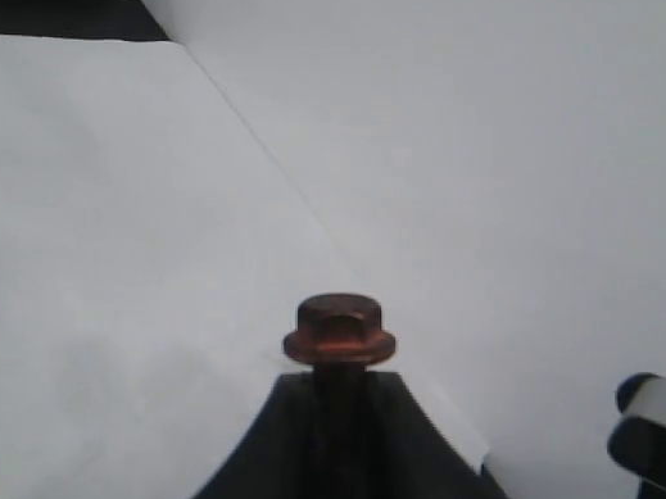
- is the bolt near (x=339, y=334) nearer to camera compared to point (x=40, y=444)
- Yes.
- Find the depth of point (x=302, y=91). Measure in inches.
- ~27.4 inches.
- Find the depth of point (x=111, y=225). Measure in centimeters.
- ~48.2 centimeters.
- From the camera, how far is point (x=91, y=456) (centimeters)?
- ~36.2 centimeters.
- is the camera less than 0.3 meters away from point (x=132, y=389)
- No.
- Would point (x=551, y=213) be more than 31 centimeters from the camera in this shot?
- Yes.
